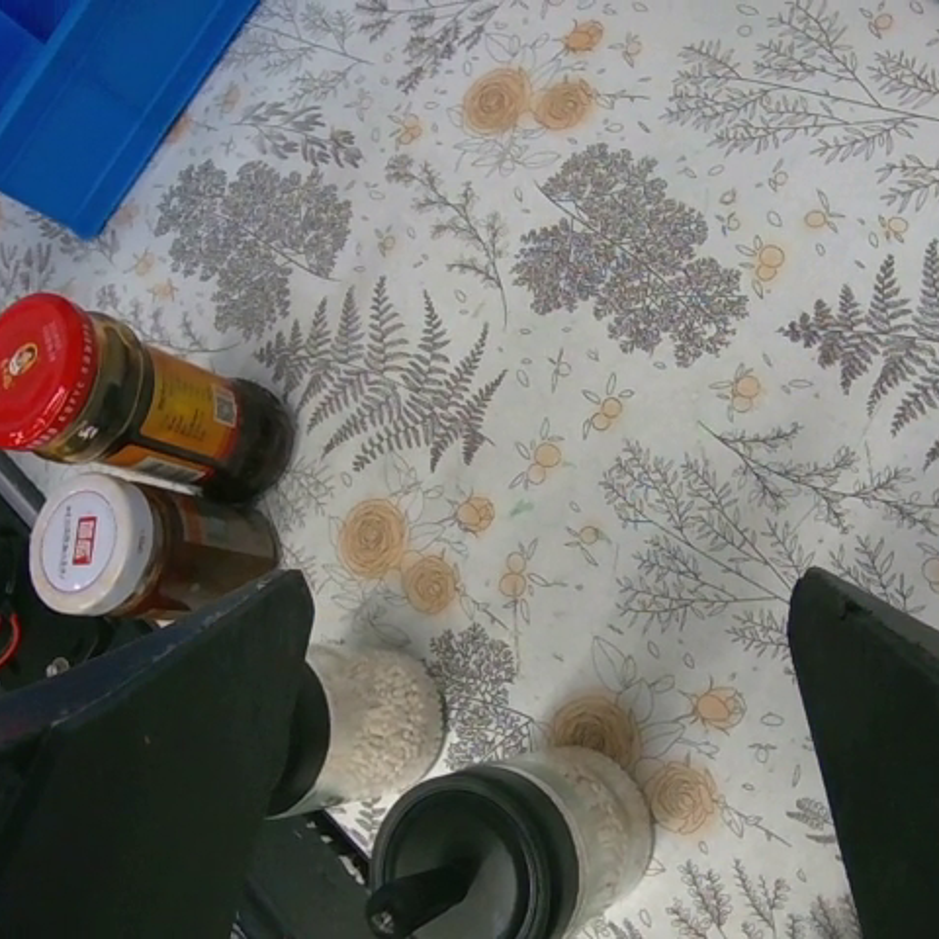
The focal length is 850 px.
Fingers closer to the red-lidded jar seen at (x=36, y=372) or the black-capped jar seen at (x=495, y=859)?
black-capped jar

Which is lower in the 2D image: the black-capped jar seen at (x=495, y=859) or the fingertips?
the black-capped jar seen at (x=495, y=859)

